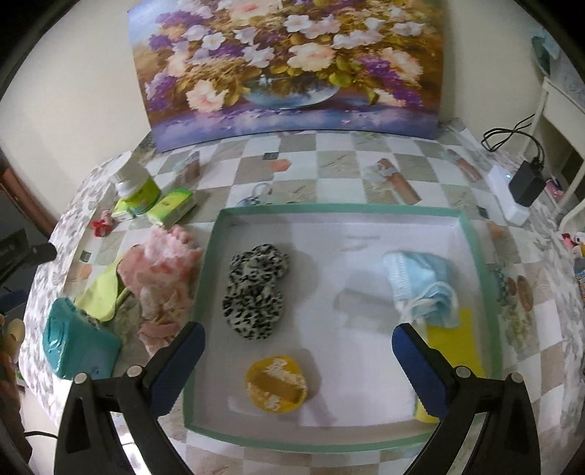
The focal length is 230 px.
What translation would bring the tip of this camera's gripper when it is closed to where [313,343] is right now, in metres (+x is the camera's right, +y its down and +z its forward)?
(0.015, 0.041, 0.063)

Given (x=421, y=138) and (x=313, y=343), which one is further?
(x=421, y=138)

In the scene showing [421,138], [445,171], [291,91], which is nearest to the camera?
[445,171]

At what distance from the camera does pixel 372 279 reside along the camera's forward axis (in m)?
0.216

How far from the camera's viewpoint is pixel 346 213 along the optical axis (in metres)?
0.242

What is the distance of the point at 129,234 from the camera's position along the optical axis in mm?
291

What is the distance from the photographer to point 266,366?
0.561ft

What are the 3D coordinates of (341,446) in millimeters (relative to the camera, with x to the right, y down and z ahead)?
(37, 153, 132)

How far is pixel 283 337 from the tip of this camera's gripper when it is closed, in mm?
79

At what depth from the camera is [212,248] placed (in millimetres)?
228

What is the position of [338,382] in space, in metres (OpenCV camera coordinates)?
(0.037, 0.109, 0.173)

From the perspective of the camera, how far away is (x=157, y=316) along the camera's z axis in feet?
0.564

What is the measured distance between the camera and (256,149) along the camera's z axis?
34.9cm

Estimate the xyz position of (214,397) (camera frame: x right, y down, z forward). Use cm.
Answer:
(-7.7, 13.2, 17.2)

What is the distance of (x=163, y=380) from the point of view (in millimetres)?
64

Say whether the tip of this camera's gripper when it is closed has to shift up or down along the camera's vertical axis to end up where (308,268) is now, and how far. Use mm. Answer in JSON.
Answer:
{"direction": "up", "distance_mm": 26}

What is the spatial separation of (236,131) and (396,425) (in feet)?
1.648

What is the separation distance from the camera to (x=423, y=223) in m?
0.240

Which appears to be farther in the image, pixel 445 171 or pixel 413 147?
pixel 413 147

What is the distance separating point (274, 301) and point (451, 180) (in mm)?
320

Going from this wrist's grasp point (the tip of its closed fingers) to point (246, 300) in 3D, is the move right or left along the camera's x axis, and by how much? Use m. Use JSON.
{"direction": "left", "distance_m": 0.043}

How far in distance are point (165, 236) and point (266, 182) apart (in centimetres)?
15.5

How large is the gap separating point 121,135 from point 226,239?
0.570 meters

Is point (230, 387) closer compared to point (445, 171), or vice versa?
point (230, 387)

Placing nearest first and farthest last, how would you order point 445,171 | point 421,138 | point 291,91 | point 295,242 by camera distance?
point 295,242, point 445,171, point 291,91, point 421,138

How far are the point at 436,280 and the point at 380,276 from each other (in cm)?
6.0

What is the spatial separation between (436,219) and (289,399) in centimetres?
24.9
